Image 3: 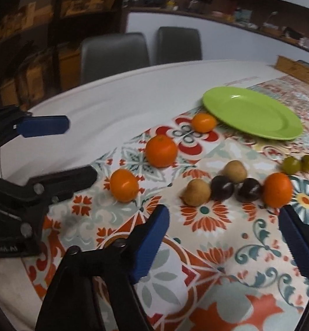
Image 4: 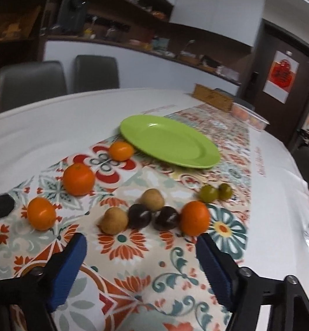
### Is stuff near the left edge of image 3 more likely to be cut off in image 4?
yes

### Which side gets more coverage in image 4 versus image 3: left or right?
right

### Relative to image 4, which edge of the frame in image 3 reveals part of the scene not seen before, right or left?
left

